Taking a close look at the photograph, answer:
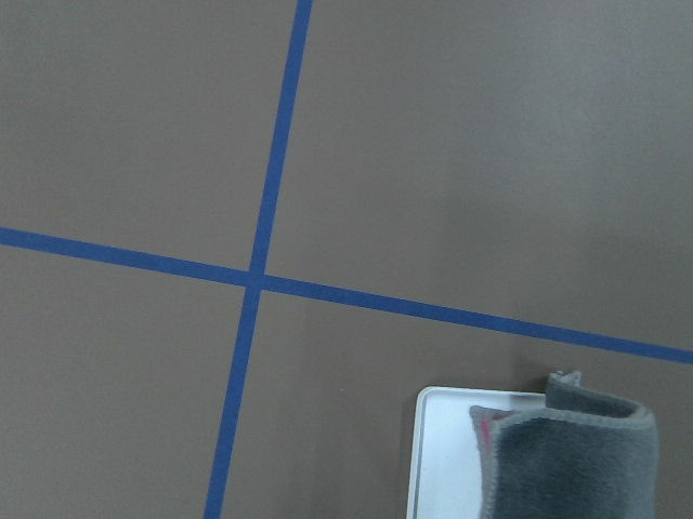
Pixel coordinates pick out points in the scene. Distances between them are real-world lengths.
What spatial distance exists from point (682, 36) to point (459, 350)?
318 mm

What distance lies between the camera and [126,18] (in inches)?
12.37

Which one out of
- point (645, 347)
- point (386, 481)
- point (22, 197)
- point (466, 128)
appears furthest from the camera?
point (645, 347)

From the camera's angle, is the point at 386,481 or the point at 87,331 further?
the point at 386,481

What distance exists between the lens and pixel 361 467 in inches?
13.16

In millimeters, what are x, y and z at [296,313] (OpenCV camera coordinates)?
(-33, 33, 330)

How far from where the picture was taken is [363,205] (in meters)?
0.342

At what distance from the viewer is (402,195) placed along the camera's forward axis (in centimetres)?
34.9

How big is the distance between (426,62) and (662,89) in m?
0.200

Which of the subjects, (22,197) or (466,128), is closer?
(22,197)

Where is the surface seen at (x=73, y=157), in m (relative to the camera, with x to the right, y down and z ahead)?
(-0.166, -0.064, 0.304)

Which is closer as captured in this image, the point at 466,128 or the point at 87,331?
the point at 87,331

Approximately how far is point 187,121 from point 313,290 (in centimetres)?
13.4

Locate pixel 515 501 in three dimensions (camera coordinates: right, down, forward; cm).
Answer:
(7.8, 11.1, 23.3)

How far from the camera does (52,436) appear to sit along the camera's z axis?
0.295 metres

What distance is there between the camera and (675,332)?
39.2cm

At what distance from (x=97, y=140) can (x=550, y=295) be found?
324 mm

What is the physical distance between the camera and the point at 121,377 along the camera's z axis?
305 mm

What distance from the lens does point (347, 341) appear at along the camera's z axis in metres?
0.336

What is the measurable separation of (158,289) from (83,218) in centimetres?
6.1

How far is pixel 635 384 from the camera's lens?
0.382 metres

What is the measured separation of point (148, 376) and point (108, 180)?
12.3cm

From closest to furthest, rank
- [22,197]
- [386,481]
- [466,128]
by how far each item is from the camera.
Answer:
[22,197]
[386,481]
[466,128]
